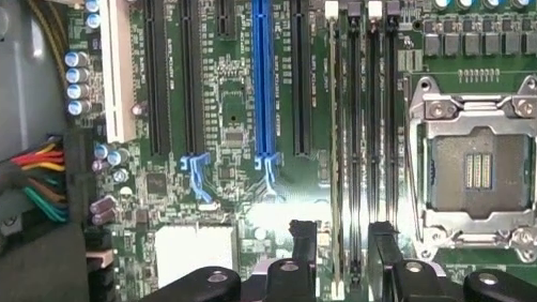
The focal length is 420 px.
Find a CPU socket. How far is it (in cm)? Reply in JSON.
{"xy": [479, 151], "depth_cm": 22.8}
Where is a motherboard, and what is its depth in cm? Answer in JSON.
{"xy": [434, 71], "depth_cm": 22.9}
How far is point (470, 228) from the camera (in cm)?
22.9
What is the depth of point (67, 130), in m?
0.237
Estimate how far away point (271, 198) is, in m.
0.241
